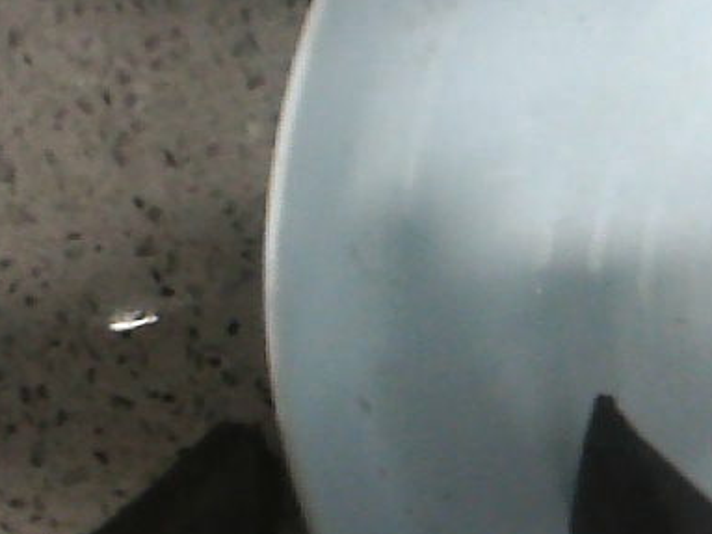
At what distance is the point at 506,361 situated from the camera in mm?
124

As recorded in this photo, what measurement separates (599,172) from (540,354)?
0.03 meters

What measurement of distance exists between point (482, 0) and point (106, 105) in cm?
5.1

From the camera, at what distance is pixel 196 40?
122mm

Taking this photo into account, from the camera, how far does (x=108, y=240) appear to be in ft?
0.41

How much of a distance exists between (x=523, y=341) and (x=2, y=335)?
0.07 metres

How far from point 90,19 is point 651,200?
0.254 feet

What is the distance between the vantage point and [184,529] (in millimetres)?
93

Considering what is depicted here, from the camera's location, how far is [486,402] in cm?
12.5

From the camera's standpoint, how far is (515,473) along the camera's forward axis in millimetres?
126

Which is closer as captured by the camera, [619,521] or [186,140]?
[619,521]

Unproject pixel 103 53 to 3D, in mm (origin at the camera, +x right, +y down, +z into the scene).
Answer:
(-33, -28, 123)

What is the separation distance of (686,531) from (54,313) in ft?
0.28

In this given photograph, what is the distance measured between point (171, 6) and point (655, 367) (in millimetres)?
81

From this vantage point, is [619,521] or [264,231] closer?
[619,521]

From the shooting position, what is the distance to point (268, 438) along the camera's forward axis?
129 millimetres

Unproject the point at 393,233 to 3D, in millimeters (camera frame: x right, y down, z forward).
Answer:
(5, -4, 119)

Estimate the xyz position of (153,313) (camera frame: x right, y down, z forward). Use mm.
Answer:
(-28, 6, 128)

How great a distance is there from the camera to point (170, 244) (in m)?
0.13

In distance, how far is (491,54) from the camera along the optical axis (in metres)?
0.12
